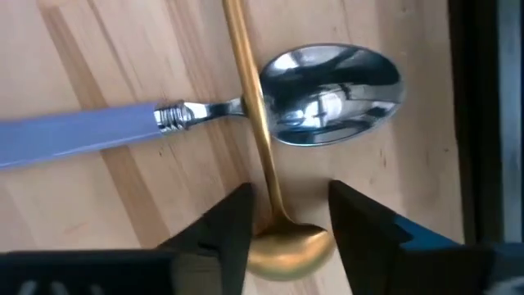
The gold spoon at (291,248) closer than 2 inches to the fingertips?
yes
